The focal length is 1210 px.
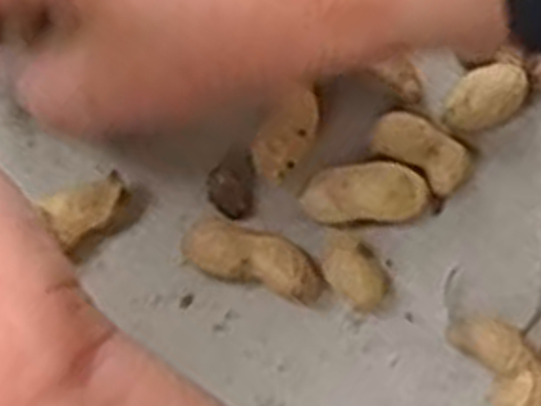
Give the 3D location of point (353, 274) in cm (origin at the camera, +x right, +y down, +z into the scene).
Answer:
(2.2, 1.9, 33.8)

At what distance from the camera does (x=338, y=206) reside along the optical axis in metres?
0.336

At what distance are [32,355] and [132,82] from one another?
12.3cm

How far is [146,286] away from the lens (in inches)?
13.44

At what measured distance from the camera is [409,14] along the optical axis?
247 mm

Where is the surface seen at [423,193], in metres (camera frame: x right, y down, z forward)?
(0.041, -0.003, 0.341)

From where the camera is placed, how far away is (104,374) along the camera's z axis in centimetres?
16.7

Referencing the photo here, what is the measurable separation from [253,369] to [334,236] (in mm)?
43

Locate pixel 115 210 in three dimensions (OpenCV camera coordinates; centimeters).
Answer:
(-4.3, 0.2, 33.6)

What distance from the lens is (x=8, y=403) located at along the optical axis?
0.512 ft

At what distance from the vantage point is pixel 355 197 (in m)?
0.336

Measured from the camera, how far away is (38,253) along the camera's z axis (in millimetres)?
170

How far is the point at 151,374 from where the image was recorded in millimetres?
173

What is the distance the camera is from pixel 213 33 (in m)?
0.259
